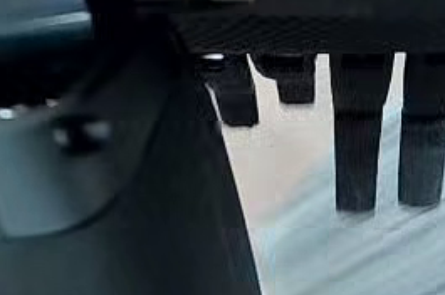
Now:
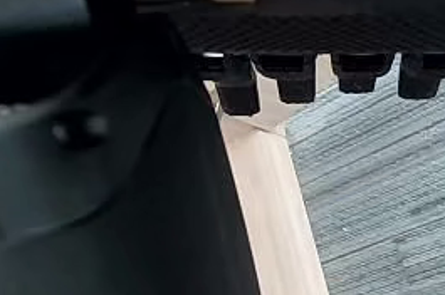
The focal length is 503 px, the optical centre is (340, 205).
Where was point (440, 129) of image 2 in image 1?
[403, 232]
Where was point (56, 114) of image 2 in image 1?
on the gripper
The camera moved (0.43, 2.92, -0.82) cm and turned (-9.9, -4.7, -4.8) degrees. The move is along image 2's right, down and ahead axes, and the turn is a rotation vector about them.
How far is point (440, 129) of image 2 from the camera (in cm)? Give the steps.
Same point in image 1: (403, 232)
Lens distortion: small
With the camera's turn undone = (403, 232) rotated by (9.9, 4.7, 4.8) degrees = (447, 152)
Shift in y = 152 - 129 = 23 px
Pixels from centre = 152 - 205 = -53 px
Depth = (focal length * move down - pixels from centre * move ahead) / shift = (503 * 2.92 - (-53) * (-0.82)) / 23 = (1468.76 - 43.46) / 23 = 1425.3 / 23 = 62.0 cm
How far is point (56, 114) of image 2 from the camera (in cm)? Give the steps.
Same point in image 1: it moves with the camera, so can't triangulate
Estimated depth: about 5.0 cm
